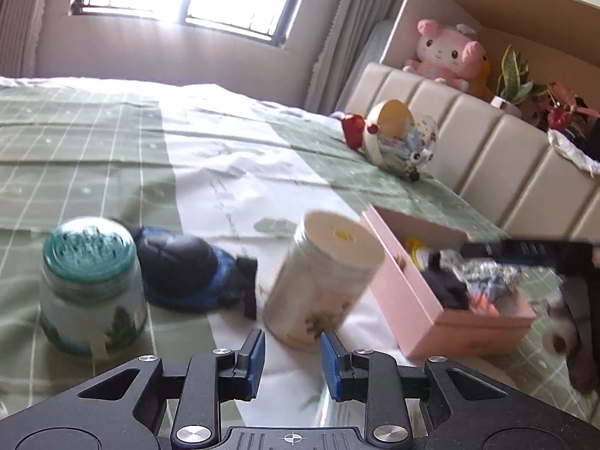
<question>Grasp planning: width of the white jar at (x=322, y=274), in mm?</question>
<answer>I'd estimate 67 millimeters.</answer>
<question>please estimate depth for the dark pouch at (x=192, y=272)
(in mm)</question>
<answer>Depth: 282 millimeters.</answer>
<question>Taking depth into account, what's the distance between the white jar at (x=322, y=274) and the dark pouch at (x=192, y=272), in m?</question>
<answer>It's about 0.116 meters.</answer>
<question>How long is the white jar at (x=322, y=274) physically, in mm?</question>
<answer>Approximately 122 millimeters.</answer>
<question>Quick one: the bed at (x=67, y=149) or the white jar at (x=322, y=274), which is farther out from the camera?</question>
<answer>The bed is the more distant one.</answer>
